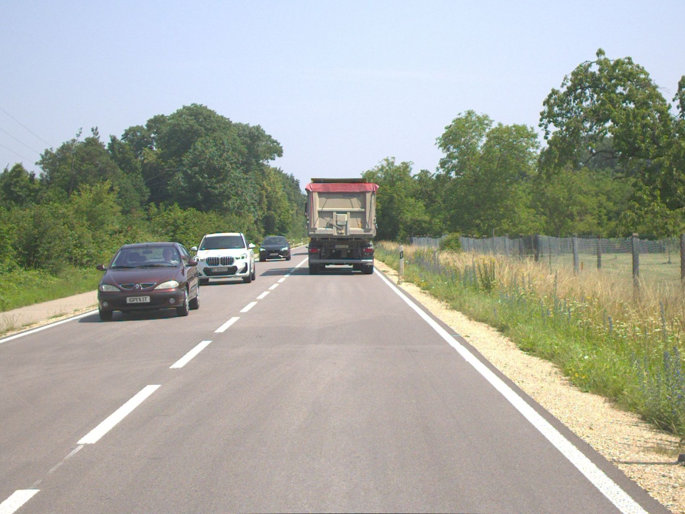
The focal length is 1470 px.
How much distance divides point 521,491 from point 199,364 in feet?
28.9

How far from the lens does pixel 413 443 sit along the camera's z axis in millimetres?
10772

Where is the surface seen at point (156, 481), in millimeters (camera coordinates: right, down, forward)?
(-1142, 1372, 9045)

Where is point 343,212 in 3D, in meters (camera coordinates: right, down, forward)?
(0.03, -1.63, 53.62)

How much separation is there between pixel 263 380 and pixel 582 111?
106 ft

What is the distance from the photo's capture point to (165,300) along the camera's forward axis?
28328mm

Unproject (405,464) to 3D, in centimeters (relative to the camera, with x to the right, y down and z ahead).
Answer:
(42, 138, 980)

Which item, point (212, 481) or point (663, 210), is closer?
point (212, 481)

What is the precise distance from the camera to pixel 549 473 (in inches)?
371

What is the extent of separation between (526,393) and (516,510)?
5946 mm

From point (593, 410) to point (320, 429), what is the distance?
3036 millimetres

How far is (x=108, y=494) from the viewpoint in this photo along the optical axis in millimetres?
8631

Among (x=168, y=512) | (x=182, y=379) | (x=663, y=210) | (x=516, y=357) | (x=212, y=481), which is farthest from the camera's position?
(x=663, y=210)

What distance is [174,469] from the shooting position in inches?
374

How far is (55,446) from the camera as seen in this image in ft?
35.0

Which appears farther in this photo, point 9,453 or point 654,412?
point 654,412

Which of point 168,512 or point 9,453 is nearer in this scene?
point 168,512

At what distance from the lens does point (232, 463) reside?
392 inches

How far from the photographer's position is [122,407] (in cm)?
1295

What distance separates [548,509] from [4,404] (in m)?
6.82

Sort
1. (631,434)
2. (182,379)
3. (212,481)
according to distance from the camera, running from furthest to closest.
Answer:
1. (182,379)
2. (631,434)
3. (212,481)

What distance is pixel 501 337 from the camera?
22364 millimetres

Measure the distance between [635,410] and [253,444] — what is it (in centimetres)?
428
